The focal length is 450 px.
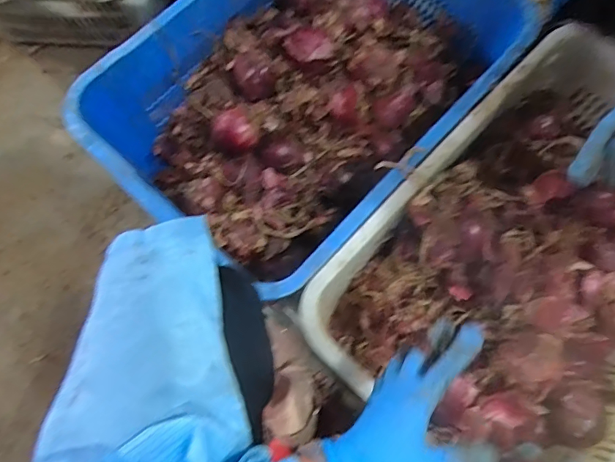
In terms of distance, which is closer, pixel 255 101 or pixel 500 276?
pixel 500 276

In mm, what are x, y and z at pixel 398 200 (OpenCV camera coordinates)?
(117, -39, 583)

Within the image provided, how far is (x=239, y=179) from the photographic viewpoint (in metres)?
0.715

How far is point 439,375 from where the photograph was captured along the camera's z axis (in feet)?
1.322

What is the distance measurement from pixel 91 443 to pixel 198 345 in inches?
4.78

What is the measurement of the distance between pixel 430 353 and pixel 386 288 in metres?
0.258

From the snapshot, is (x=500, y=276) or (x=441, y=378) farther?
(x=500, y=276)

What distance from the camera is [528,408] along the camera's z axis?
609 mm

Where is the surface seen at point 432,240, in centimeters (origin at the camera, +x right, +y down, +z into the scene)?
(17.6, 1.4, 63.8)

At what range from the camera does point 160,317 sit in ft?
1.323

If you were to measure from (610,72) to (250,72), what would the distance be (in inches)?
21.20

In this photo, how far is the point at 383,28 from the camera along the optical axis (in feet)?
2.429

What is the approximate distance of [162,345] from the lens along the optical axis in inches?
15.66

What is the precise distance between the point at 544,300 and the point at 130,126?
0.690 m

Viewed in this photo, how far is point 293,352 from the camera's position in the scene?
75.3 centimetres

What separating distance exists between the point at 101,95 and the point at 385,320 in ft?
1.737

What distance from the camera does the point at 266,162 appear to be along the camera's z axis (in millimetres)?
712

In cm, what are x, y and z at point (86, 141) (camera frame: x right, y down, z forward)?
(-29.3, -11.8, 60.2)

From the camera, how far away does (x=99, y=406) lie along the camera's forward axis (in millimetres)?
393

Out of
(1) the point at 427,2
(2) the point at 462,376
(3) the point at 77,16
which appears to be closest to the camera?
(2) the point at 462,376

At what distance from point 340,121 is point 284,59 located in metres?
0.133

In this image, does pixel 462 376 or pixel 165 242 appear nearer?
pixel 165 242

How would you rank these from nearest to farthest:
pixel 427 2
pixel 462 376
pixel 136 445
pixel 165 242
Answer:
pixel 136 445
pixel 165 242
pixel 462 376
pixel 427 2
